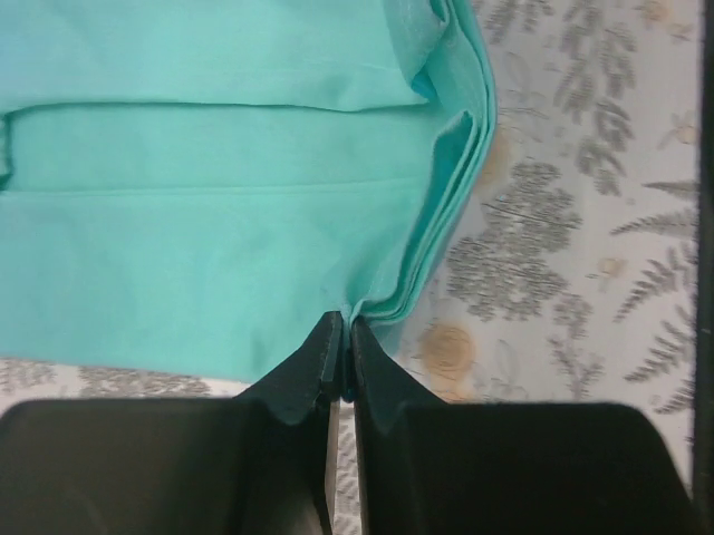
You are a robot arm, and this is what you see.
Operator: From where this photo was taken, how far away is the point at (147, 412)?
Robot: 3.3 cm
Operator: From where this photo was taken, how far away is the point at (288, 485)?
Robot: 5.6 cm
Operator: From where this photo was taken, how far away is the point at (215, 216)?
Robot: 25.8 cm
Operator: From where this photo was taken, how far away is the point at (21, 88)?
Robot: 28.9 cm
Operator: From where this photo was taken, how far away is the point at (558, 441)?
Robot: 3.2 cm
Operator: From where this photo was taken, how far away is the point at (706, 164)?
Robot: 20.7 cm
